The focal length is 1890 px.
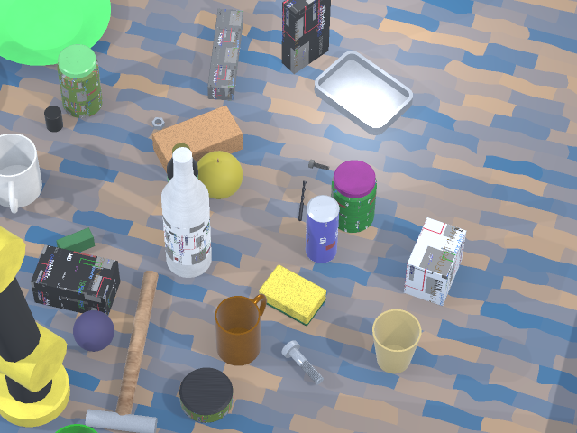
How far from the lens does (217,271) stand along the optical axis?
3.158 metres

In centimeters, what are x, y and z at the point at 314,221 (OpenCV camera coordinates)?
(4.2, 0.8, 306.5)

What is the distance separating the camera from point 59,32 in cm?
342.9

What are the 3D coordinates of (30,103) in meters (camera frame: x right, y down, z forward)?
(-0.457, -0.200, 3.346)

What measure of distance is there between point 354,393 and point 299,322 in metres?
0.157

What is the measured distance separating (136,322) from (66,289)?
0.126 metres

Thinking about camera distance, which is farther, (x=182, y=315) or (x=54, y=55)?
(x=54, y=55)

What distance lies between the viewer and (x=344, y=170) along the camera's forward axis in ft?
10.264

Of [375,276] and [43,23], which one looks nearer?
[375,276]

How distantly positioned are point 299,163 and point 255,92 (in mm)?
172

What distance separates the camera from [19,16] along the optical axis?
11.312 ft

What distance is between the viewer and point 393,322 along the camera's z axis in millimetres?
3035

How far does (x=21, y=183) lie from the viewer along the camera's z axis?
3169mm

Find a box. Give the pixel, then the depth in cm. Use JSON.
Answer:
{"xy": [305, 32], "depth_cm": 331.0}

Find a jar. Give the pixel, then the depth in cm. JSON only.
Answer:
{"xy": [354, 195], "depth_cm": 310.6}

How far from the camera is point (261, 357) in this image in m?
3.069

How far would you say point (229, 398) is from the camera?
299.0 cm

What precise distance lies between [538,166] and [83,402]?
2.926 ft
